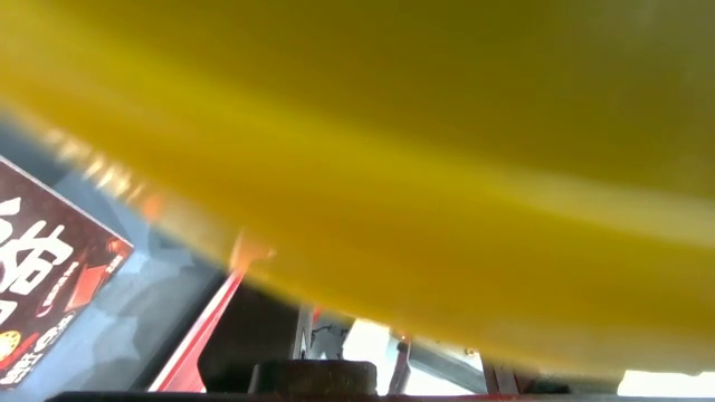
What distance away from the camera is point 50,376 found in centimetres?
19.7

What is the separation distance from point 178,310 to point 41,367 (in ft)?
0.232

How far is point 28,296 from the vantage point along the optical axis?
0.552 feet

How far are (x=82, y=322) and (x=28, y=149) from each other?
126 millimetres

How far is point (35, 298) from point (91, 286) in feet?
0.116

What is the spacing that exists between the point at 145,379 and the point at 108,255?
73 millimetres

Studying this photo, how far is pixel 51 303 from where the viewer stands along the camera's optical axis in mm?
185

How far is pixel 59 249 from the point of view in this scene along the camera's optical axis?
0.173 meters

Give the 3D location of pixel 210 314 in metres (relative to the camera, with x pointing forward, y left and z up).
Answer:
(0.232, 0.092, -0.071)

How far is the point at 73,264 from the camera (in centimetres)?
18.5

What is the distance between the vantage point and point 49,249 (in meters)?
0.167

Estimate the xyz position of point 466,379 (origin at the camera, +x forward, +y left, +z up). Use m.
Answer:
(0.340, -0.101, -0.164)

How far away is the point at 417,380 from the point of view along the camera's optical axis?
0.328 m

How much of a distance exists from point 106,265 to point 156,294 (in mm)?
32

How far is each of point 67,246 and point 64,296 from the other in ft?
0.110

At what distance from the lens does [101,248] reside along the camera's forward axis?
0.659 feet

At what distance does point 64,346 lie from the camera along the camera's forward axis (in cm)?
20.4

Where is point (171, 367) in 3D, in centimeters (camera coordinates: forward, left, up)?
(21.2, 10.7, -9.6)
